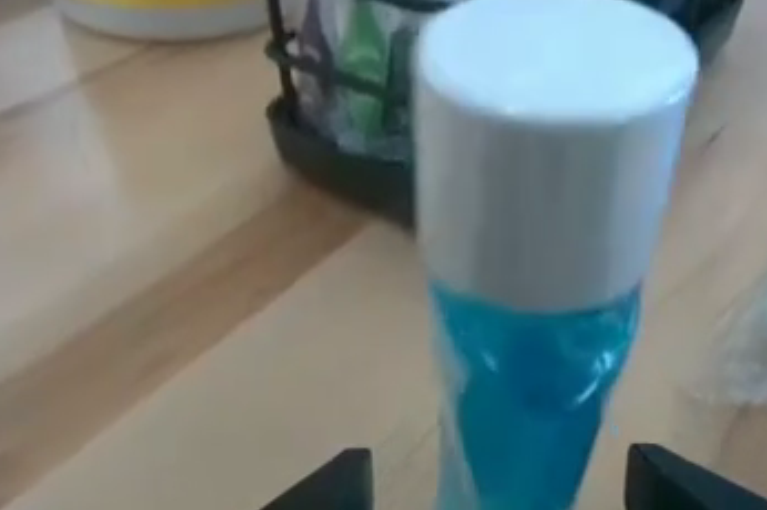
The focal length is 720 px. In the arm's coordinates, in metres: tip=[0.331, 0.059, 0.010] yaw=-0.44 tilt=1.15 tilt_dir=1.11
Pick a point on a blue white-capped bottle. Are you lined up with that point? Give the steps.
Blue white-capped bottle: at (539, 329)
Spot straight below the gripper: (507, 460)
Error right in the picture: about -0.002 m
Error up in the picture: about -0.021 m, after correcting for the viewing angle (in raw pixels, the point is above the landing spot)
Picture right, in the arm's axes = (cos(yaw), sin(yaw)) = (cos(-0.44), sin(-0.44)) = (0.905, -0.426)
Picture up, in the arm's axes = (-sin(yaw), cos(yaw)) = (0.426, 0.905)
Move = error right * picture right + error up * picture up = -0.002 * (0.905, -0.426) + (-0.021) * (0.426, 0.905) = (-0.011, -0.018) m
Target = tip + move = (0.331, 0.059) + (-0.011, -0.018) = (0.320, 0.041) m
Distance to move = sqrt((-0.011)^2 + (-0.018)^2) = 0.021 m
Lined up (within 0.02 m)? 0.021 >= 0.02, so no
